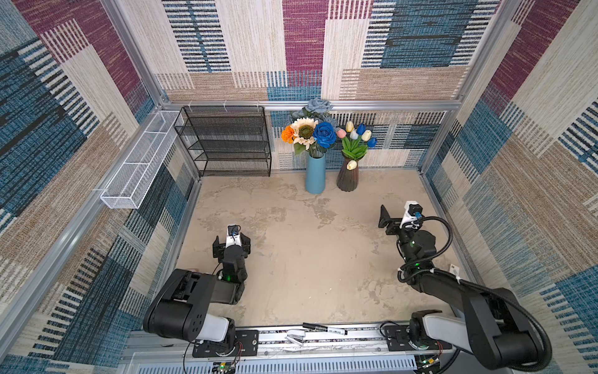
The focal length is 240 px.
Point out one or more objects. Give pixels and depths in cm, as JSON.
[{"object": "cream sunflower", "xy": [304, 131], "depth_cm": 78.0}, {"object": "deep blue rose", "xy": [325, 133], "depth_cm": 70.6}, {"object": "black wire mesh shelf", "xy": [227, 141], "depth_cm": 113.0}]
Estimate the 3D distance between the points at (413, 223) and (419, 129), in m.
0.603
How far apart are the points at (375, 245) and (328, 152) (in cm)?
51.1
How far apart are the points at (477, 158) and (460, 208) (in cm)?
22.7
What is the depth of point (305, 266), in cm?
91.1
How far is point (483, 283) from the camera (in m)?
0.888
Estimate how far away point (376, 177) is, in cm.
121.6
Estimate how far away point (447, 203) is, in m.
1.102
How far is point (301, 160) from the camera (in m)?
1.231
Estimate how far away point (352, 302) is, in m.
0.831
